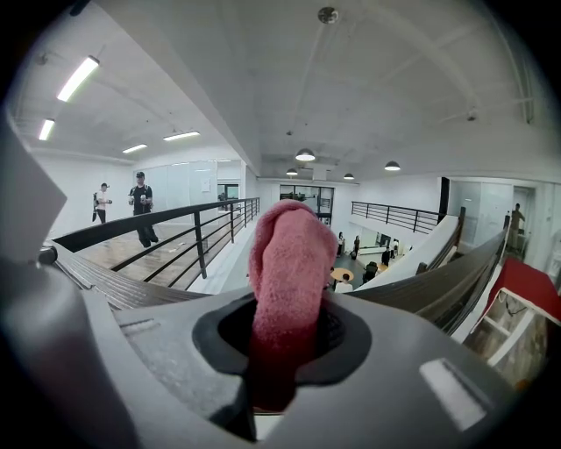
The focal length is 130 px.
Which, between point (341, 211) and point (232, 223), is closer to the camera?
point (232, 223)

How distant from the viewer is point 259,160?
559.7cm

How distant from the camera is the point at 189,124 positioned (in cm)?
316.6

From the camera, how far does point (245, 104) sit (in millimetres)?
2178

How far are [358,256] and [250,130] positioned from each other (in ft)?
28.695

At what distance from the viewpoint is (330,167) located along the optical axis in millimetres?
5634

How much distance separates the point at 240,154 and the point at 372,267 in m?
6.180

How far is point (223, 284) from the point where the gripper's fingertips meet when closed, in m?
1.541

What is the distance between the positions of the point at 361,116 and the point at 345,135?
114.4 centimetres

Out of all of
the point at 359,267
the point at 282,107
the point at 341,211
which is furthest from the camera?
the point at 341,211

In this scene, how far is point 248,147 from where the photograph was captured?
304.0 centimetres

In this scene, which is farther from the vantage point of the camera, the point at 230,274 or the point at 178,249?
the point at 178,249

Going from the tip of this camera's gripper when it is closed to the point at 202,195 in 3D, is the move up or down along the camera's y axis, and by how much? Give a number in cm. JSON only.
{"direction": "up", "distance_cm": 92.2}

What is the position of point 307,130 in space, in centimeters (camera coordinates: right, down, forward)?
(76.8, -304.2, 392.3)

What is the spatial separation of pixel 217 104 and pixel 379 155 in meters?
6.457

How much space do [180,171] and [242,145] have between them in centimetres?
319.9

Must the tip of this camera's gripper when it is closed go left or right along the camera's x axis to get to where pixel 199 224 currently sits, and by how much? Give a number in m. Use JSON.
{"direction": "left", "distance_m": 0.910}

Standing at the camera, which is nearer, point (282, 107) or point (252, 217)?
point (282, 107)

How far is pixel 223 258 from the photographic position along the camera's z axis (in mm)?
1905

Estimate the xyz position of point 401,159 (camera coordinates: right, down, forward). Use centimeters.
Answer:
(443.3, -233.4, 379.4)

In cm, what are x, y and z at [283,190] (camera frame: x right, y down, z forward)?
(-4.7, -173.4, 757.5)

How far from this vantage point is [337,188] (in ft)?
24.903

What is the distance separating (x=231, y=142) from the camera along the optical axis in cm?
216.6

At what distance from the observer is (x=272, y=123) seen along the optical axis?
141.09 inches

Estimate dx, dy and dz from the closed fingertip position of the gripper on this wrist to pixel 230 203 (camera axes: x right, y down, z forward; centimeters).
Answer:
(-98.8, -35.8, 220.5)

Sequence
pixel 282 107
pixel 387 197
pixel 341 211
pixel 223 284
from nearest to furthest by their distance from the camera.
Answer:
pixel 223 284, pixel 282 107, pixel 387 197, pixel 341 211

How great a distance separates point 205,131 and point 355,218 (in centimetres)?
840.1
